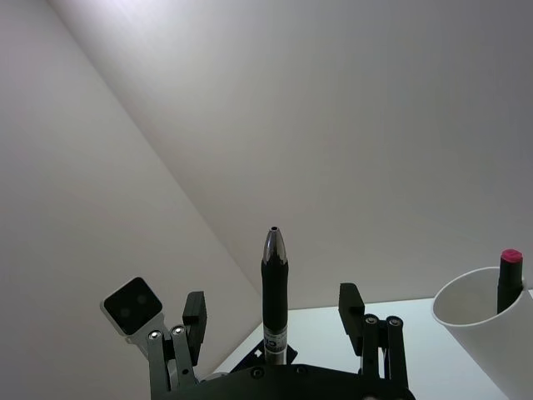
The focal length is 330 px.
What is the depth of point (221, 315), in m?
0.87
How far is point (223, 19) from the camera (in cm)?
54.4
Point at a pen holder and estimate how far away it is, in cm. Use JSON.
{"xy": [496, 339], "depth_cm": 28.0}
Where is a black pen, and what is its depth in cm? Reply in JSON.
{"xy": [275, 266], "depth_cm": 14.5}
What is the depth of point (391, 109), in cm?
44.1
